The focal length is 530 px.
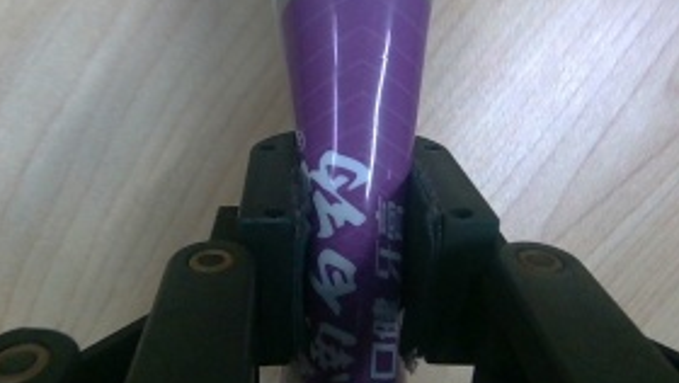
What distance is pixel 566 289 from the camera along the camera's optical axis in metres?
0.070

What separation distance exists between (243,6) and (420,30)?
60mm

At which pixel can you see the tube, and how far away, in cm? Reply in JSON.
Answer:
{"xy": [352, 27], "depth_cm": 8.3}

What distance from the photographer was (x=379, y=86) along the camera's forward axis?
85mm

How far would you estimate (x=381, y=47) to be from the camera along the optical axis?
0.276 feet

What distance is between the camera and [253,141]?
0.134 meters

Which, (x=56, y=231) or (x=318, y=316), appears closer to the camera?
(x=318, y=316)

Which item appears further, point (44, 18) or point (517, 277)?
point (44, 18)

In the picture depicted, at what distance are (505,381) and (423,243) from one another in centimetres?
2.2

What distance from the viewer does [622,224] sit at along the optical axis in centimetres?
14.2

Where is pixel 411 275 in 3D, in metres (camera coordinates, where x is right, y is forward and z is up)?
(0.011, 0.088, -0.014)

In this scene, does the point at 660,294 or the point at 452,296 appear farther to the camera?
the point at 660,294

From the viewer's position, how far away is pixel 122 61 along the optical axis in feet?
0.425

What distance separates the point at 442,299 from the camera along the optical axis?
8.2cm

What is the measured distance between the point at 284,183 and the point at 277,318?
22 mm

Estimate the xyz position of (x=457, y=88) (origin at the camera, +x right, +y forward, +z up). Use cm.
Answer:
(3.0, 13.5, 2.6)

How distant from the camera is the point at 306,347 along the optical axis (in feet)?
0.296
